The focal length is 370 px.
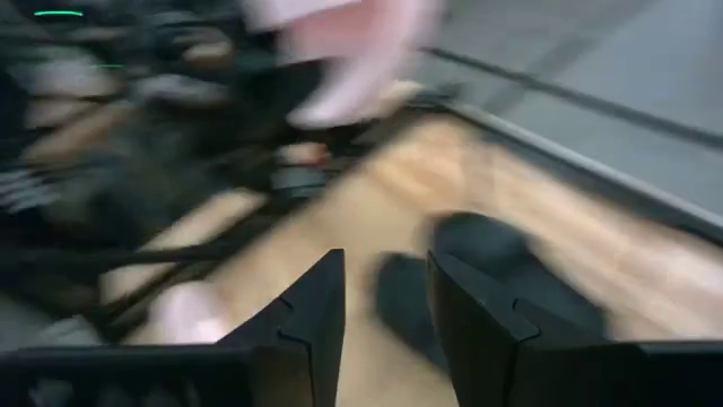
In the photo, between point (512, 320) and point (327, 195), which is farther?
point (327, 195)

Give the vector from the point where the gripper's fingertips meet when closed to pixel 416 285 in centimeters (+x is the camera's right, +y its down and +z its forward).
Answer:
(5.4, 7.8, 30.6)

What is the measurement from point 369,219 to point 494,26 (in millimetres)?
2500

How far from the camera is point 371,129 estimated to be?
2.528 feet

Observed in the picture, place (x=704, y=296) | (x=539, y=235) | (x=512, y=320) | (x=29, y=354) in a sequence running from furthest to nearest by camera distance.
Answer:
1. (x=539, y=235)
2. (x=704, y=296)
3. (x=512, y=320)
4. (x=29, y=354)

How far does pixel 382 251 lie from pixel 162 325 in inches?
15.55

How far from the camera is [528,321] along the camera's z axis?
6.5cm

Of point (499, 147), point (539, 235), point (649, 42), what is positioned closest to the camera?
point (539, 235)

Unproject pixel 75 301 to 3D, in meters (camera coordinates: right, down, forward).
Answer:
(-0.430, 0.154, 0.550)

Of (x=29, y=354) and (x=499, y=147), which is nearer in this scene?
(x=29, y=354)

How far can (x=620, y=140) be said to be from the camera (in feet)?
5.321

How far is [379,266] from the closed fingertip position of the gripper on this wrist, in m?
0.369

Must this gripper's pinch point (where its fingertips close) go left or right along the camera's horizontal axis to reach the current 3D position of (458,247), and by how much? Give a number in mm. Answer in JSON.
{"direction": "right", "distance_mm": 106}

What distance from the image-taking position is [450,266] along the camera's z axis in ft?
0.300

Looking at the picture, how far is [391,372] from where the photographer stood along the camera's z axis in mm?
411

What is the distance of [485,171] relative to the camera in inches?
24.46

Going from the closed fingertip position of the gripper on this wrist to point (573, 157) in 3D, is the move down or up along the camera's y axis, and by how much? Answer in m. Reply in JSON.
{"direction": "up", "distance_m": 0.083}

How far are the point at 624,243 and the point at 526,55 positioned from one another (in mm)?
2108

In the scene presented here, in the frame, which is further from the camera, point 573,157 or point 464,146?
point 464,146

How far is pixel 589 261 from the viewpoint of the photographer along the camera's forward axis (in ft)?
1.544

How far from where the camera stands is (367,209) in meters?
0.648

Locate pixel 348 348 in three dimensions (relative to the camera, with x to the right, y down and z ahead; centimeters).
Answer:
(-1.3, 18.2, 44.8)

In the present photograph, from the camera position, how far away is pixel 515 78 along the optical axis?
2121mm

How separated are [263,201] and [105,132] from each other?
1022mm

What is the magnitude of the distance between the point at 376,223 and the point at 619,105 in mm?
1744

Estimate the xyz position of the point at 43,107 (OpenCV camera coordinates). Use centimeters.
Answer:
(-133.3, -38.6, 153.5)

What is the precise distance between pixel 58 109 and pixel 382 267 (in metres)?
1.724
